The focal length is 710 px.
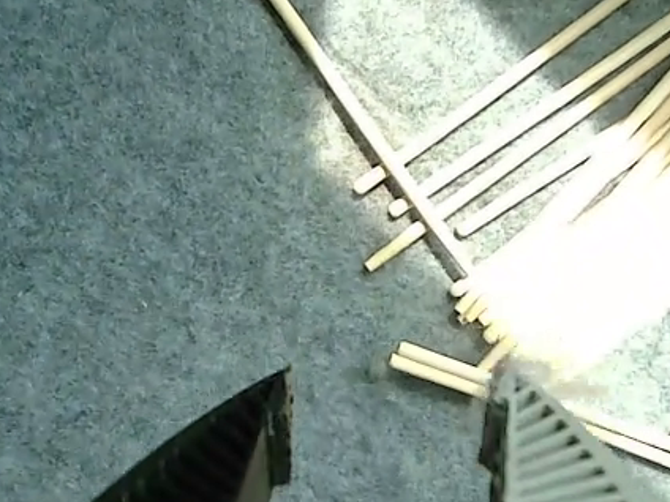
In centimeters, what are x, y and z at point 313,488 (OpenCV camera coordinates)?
(-0.9, 9.9, 29.1)

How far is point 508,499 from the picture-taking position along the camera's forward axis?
95 millimetres

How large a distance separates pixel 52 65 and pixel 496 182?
0.19 m

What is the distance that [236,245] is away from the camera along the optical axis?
0.995ft

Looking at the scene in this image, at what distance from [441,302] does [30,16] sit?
20.9 cm

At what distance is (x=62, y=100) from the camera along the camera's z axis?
0.31 metres

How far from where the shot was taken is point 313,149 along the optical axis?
30.2 cm

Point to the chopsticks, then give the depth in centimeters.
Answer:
(650, 155), 28.2 centimeters

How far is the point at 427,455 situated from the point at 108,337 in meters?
0.14

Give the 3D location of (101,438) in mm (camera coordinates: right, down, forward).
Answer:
(-101, 81, 304)

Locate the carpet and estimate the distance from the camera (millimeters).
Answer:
[35,155], 308 millimeters

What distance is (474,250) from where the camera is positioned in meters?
0.29

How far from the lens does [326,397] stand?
29.4 centimetres

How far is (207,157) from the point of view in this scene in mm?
306

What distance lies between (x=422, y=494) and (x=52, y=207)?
0.20 m

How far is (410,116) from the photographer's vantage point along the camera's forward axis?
29.6 centimetres
